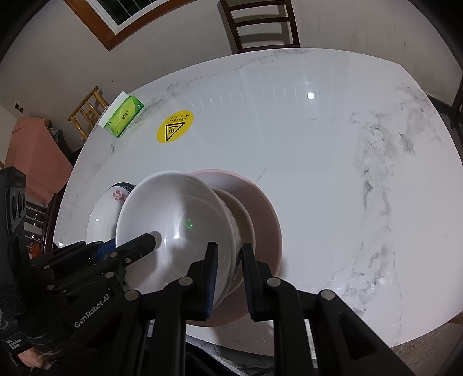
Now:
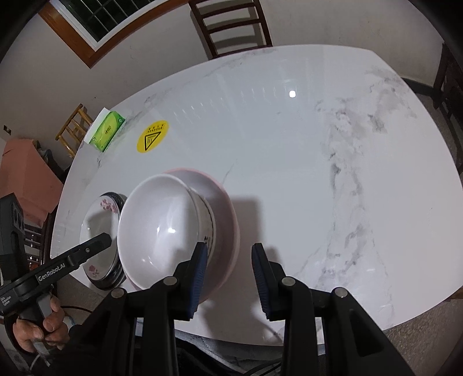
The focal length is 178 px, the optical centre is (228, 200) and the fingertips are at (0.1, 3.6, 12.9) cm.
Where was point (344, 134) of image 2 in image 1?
[377, 150]
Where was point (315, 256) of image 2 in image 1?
[340, 273]
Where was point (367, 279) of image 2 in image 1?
[384, 299]
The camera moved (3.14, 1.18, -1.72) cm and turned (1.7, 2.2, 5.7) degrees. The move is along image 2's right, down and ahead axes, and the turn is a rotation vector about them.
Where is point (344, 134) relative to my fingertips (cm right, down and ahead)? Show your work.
Same point in image 1: (377, 150)
Lens distortion: too large to triangulate
Depth ≈ 22.8 cm
Right of the camera ≈ 18.6 cm
Down from the camera ≈ -10.7 cm
From the fingertips = (right, down, depth) - fingertips = (18.6, -10.7, 22.8) - (0.1, 3.6, 12.9) = (18.5, -14.3, 9.9) cm
Would the fingertips close on that exact spot? no
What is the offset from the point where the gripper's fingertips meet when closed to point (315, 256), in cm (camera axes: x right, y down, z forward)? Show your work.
Same point in image 1: (340, 273)
Lens distortion: too large to triangulate
Depth ≈ 18.9 cm
Right of the camera ≈ 10.4 cm
Down from the camera ≈ 6.7 cm
From the fingertips = (right, down, depth) - fingertips = (10.4, 6.7, 18.9) - (0.1, 3.6, 12.9) = (10.3, 3.1, 6.0) cm
Would the fingertips close on that exact spot? no
